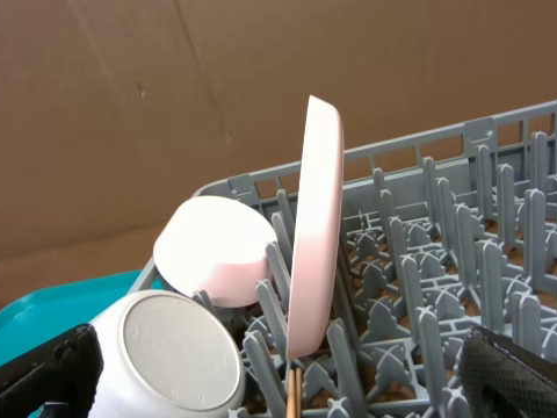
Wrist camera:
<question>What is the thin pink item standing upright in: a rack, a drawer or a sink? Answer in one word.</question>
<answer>Rack</answer>
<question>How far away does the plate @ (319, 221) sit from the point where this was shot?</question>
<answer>19.1 cm</answer>
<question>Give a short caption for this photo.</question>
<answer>Pink and white dishes in a grey rack</answer>
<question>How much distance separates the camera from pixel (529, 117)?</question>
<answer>40.0 cm</answer>
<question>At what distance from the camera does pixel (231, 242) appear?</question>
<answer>34.0 cm</answer>
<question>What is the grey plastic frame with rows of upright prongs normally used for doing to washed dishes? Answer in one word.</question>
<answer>Drying</answer>
